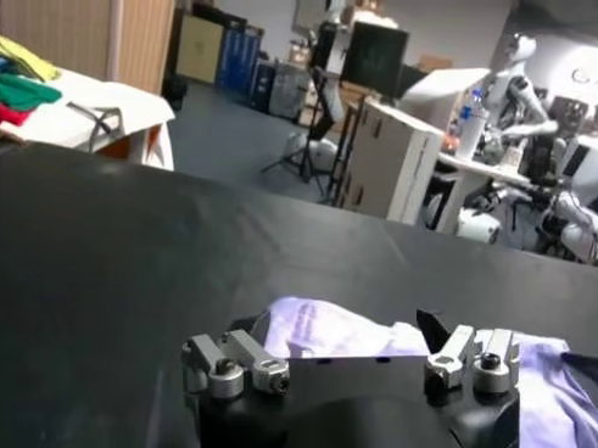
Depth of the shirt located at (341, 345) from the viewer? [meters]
0.278
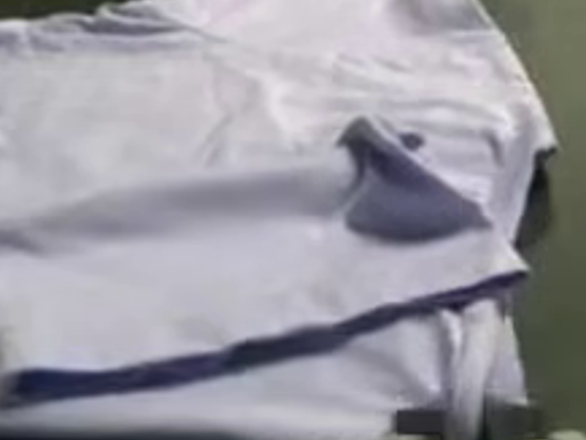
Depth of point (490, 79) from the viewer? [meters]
0.392
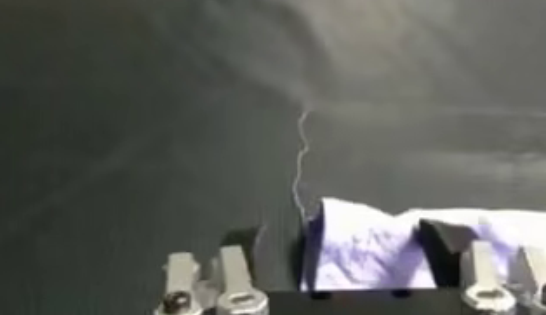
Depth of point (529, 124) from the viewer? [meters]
0.296
